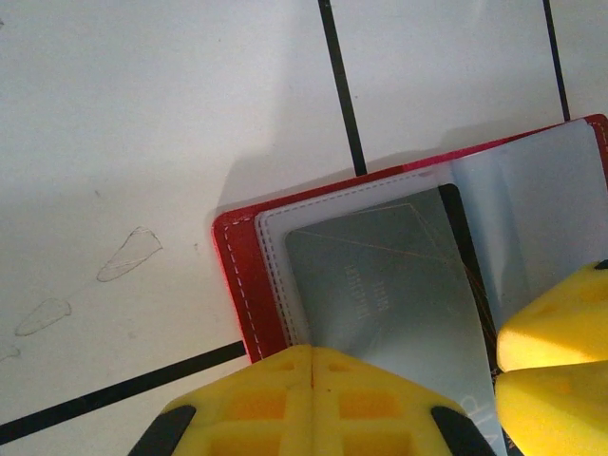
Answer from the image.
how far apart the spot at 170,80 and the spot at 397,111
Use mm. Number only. 66
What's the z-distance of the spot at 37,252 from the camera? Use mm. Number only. 78
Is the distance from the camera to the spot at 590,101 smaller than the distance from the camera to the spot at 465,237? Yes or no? No
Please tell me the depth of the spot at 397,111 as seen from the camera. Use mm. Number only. 115
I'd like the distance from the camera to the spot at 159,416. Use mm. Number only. 62
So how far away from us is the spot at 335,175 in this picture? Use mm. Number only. 106
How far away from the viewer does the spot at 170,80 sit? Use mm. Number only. 90
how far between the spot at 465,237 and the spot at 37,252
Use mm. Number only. 109
